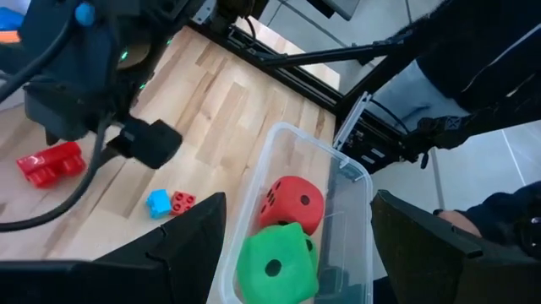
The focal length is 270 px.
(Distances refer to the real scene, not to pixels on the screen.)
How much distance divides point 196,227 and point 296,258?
0.243 m

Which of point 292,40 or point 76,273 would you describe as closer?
point 76,273

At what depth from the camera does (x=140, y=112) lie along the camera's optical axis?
45.7 centimetres

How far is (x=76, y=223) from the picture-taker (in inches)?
13.56

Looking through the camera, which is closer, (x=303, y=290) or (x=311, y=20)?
(x=303, y=290)

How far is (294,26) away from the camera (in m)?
2.361

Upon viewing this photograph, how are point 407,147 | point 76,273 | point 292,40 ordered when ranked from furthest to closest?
point 292,40 → point 407,147 → point 76,273

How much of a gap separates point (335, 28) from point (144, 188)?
2.784 meters

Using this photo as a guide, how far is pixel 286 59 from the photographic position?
0.632 metres

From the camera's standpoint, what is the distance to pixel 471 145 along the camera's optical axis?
121.48 inches

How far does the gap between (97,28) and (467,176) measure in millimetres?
3257

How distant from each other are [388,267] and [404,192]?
2.242m

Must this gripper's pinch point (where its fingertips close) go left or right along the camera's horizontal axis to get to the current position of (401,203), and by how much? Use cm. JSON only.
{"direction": "right", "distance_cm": 3.3}

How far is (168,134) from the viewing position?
12.77 inches

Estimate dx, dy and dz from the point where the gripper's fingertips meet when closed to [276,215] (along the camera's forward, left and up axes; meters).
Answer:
(0.319, 0.004, -0.076)

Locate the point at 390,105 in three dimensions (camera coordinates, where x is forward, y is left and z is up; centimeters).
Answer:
(82.5, -35.6, 15.0)

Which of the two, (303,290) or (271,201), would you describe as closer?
(303,290)

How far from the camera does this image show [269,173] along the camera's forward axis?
1.725 ft

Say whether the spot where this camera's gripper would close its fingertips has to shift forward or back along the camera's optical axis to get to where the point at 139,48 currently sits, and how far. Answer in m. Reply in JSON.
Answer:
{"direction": "forward", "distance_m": 0.114}

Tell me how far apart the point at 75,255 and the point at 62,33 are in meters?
0.268

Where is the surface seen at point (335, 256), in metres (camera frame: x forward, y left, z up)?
(0.444, -0.101, -0.165)

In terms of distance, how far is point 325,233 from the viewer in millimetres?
493

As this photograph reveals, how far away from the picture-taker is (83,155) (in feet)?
1.262

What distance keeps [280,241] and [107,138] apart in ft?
1.001

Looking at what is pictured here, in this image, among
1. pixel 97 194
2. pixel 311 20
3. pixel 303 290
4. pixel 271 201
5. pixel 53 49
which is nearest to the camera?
pixel 53 49

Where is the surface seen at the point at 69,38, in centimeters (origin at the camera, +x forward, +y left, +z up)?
(18.8, 14.1, 8.1)

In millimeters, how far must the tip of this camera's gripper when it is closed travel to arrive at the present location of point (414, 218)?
44
